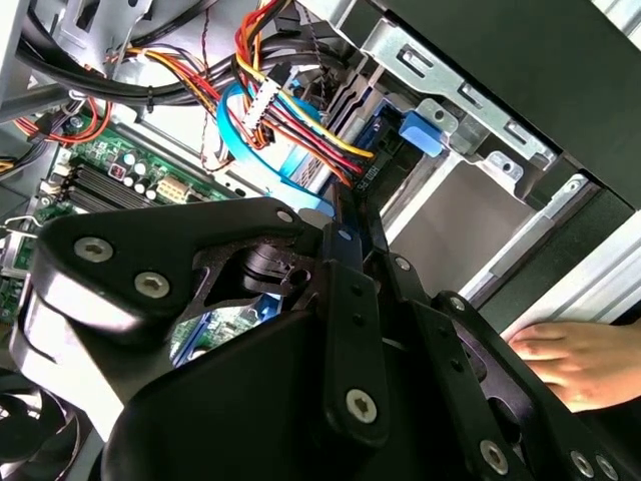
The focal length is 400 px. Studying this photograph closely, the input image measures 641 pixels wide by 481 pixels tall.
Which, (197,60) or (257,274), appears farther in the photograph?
(197,60)

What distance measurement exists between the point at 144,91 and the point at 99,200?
113 millimetres

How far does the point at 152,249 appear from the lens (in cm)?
7.8

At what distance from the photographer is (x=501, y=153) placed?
0.154 m

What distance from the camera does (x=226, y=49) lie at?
0.271m

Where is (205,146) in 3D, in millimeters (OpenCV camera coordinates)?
(-86, -70, 301)

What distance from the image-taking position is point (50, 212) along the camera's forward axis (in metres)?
0.313

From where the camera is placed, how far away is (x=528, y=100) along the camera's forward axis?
5.15 inches

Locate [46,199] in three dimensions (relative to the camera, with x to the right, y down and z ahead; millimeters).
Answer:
(-213, -30, 307)

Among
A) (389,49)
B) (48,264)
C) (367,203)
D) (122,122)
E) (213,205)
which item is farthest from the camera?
(122,122)

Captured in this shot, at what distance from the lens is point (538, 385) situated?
9.9 cm

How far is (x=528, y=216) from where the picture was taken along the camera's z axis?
0.535 ft

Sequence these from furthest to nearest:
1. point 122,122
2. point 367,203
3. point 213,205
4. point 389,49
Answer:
point 122,122 → point 367,203 → point 389,49 → point 213,205

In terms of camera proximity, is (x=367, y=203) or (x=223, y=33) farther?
(x=223, y=33)

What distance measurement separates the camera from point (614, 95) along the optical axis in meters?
0.131

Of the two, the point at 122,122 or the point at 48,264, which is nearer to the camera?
the point at 48,264

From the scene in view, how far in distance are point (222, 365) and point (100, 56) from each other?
0.743 ft

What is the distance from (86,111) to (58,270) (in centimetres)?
26.4

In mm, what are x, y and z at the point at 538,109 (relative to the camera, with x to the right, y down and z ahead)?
(74, -43, 132)

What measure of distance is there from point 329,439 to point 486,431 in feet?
0.102

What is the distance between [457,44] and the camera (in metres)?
0.123

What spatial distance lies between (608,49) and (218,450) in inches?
6.10

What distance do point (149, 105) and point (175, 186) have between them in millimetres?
75
